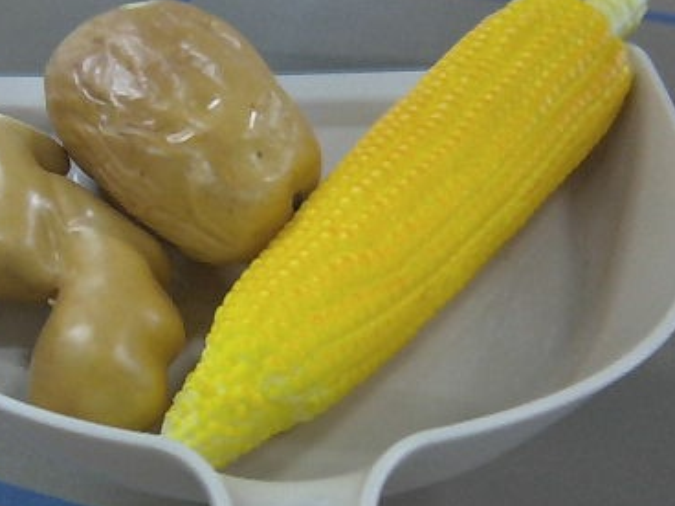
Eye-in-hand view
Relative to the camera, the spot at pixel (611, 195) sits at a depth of 24.8 centimeters.
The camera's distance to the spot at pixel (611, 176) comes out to 25.0 centimeters.
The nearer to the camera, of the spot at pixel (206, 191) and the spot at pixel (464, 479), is the spot at pixel (206, 191).
